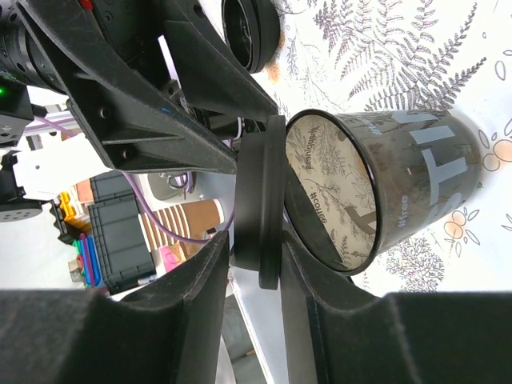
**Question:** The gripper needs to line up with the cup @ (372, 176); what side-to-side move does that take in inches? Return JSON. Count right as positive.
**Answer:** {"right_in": 2.0}

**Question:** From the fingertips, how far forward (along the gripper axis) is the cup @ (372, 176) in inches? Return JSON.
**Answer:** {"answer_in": 0.4}

